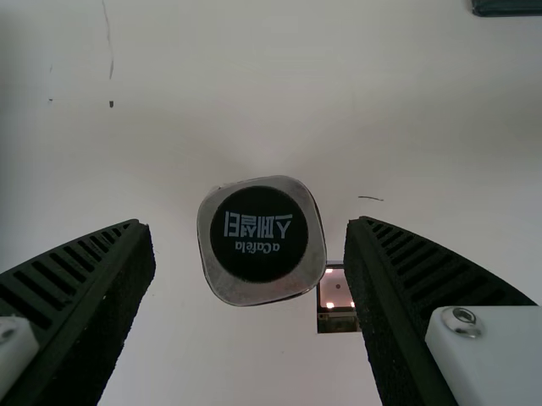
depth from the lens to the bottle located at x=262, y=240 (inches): 5.0
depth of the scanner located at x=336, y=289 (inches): 11.1
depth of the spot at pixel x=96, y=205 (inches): 11.6
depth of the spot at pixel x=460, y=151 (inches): 11.9
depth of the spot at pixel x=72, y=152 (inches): 11.9
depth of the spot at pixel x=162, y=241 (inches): 11.4
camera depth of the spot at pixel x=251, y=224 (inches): 5.1
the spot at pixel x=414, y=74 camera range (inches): 12.4
